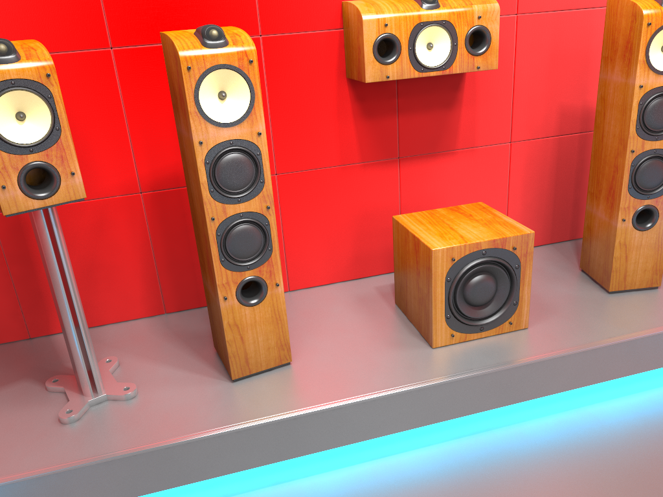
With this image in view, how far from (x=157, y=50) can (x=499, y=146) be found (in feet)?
4.57

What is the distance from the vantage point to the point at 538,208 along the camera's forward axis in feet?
8.40

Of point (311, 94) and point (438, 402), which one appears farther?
point (311, 94)

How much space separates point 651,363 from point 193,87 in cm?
172

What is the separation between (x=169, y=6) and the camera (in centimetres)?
190

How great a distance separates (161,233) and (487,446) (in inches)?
53.8

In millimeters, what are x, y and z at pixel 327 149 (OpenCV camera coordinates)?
(-16, -383, 2211)

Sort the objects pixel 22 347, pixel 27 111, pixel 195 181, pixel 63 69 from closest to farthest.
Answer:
pixel 27 111, pixel 195 181, pixel 63 69, pixel 22 347

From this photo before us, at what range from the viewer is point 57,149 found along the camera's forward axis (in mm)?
1475

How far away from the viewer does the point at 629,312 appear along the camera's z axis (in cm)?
204

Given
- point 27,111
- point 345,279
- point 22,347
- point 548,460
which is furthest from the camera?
point 345,279

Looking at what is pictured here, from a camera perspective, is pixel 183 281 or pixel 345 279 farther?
pixel 345 279

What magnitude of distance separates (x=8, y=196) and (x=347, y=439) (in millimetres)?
1144

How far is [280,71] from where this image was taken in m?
2.06

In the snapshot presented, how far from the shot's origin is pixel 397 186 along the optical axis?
2344 mm

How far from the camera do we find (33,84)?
140 centimetres

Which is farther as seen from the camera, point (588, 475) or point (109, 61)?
point (109, 61)

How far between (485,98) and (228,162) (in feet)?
4.01

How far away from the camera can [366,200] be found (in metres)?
2.33

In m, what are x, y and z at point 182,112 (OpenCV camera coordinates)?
(-0.41, -0.37, 1.57)

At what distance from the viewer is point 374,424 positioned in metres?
1.73

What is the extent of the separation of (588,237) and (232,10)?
1.59 m

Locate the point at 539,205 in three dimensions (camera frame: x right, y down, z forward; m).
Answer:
(0.92, -0.19, 2.56)
